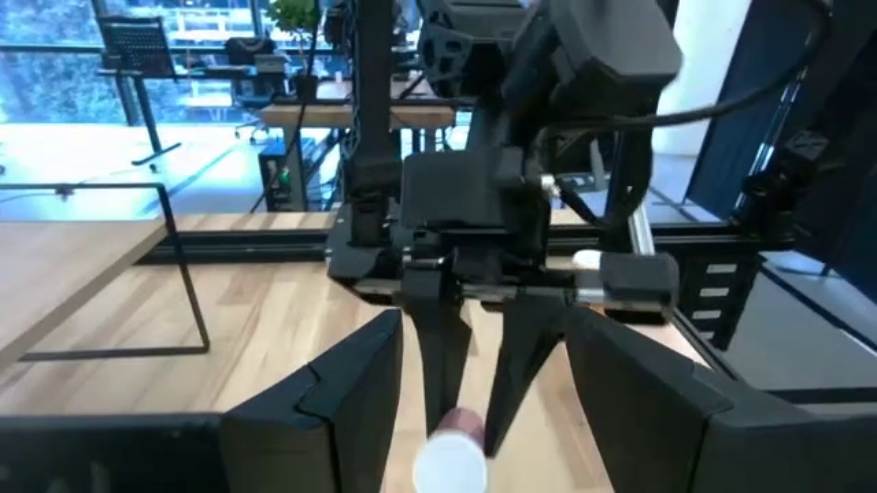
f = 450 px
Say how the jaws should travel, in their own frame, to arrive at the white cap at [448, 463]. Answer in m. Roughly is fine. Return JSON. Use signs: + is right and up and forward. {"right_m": -0.01, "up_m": -0.07, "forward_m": 0.02}
